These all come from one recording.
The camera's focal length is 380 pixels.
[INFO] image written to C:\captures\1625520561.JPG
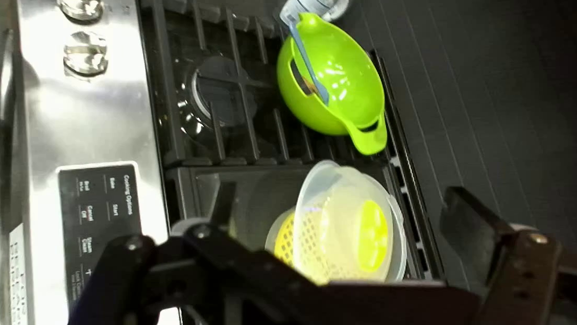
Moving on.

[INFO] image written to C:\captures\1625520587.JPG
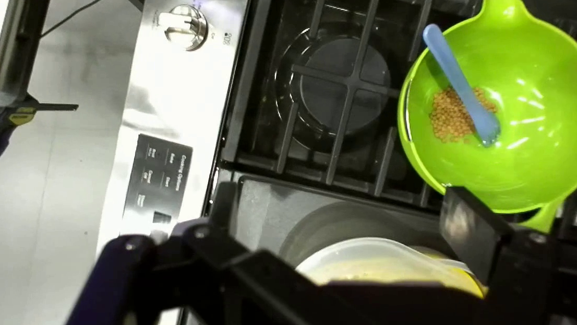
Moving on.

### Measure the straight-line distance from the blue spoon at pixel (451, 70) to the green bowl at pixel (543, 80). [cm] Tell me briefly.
~10 cm

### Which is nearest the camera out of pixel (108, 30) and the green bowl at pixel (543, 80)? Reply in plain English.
The green bowl at pixel (543, 80), by the look of it.

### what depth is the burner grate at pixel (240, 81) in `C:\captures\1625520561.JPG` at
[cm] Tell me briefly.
About 57 cm.

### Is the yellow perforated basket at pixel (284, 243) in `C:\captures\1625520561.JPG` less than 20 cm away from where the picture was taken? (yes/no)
No

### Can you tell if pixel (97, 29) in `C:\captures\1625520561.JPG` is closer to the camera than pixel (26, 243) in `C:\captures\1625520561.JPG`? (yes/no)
No

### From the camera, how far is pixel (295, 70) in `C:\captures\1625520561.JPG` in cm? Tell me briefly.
Depth: 53 cm.

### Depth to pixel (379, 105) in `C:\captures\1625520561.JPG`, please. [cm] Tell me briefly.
61 cm from the camera.

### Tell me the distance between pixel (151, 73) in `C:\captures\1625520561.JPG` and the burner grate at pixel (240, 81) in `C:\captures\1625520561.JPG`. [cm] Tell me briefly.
About 14 cm, straight-line.

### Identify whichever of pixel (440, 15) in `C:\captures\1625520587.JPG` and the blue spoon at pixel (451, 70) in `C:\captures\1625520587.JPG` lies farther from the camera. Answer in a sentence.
It would be pixel (440, 15) in `C:\captures\1625520587.JPG`.

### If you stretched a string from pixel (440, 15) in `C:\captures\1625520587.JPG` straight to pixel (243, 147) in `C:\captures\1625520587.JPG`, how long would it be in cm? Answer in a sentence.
The distance is about 28 cm.

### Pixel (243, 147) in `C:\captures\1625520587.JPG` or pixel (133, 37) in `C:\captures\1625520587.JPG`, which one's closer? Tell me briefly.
Closer: pixel (243, 147) in `C:\captures\1625520587.JPG`

